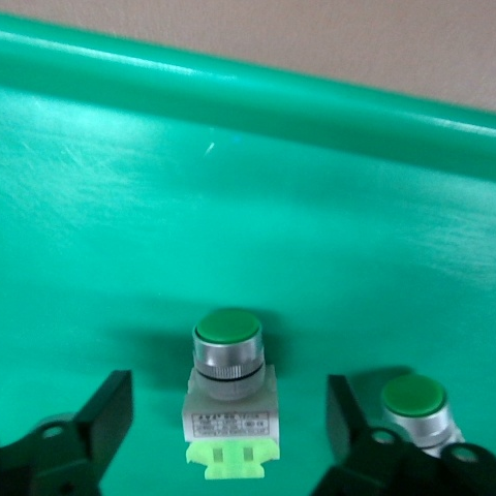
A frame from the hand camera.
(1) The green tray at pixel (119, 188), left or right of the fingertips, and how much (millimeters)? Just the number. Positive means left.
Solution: +41
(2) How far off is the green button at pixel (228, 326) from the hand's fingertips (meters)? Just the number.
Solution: 0.034
